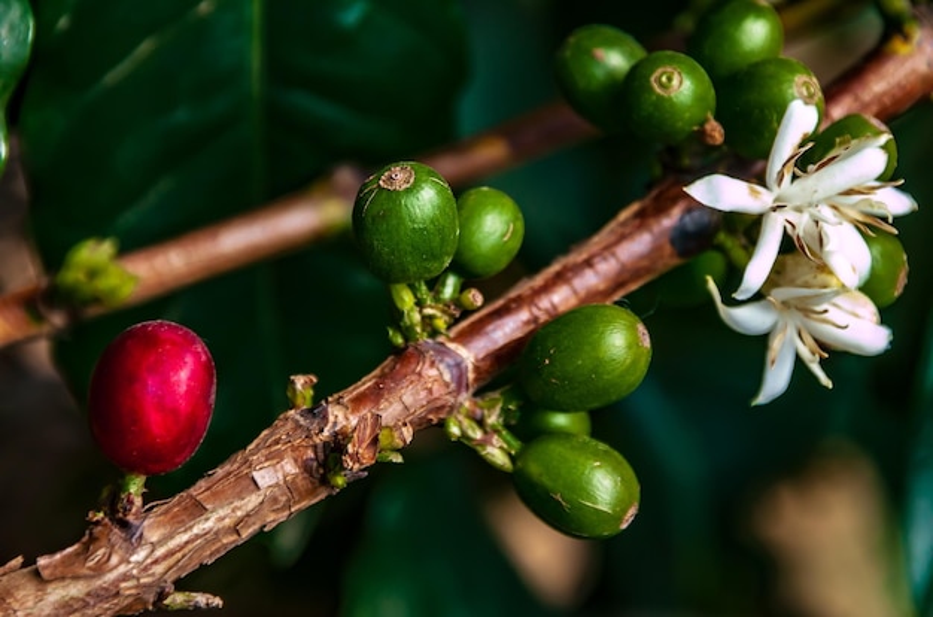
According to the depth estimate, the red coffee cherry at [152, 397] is 15.9 cm from the camera.
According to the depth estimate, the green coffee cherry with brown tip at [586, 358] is 17.1 cm from the camera.
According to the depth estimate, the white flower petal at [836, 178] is 17.8 cm from the camera.
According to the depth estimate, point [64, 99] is 23.5 cm from the camera.
